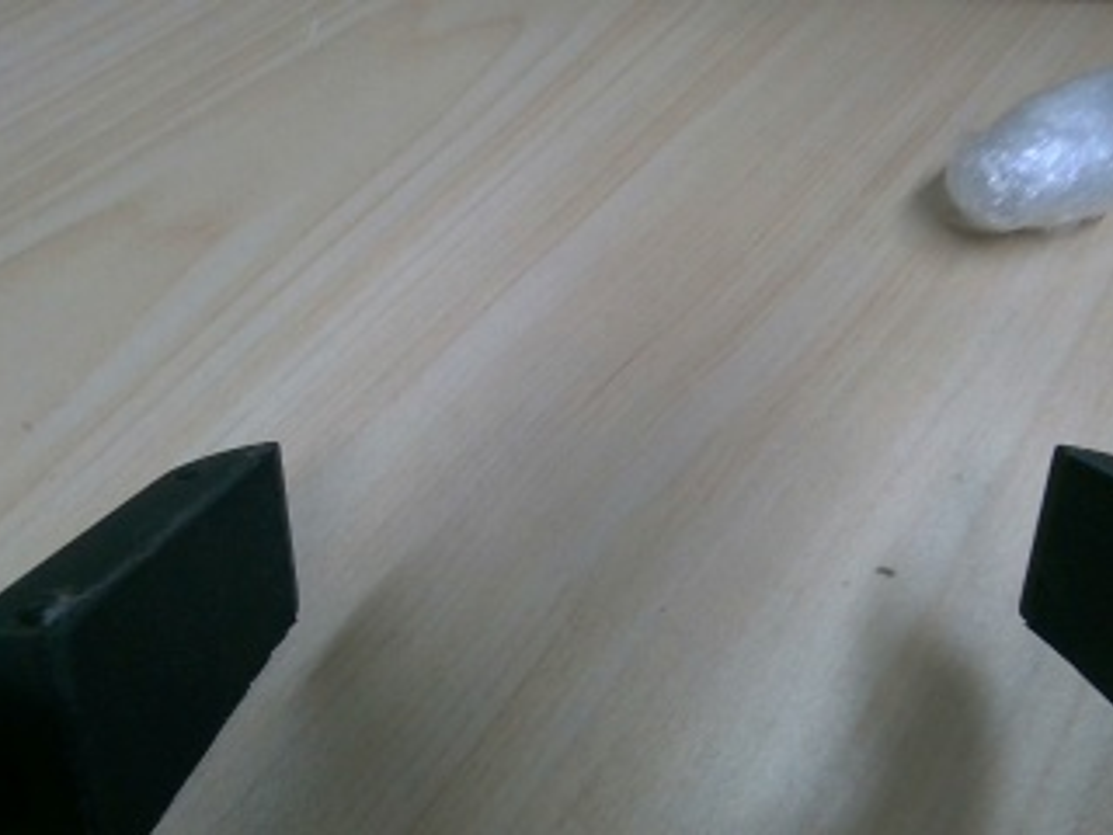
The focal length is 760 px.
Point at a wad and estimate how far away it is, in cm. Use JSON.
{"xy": [1073, 147], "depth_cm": 12.9}
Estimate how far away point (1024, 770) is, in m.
0.099
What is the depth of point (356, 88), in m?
0.156
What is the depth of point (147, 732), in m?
0.060
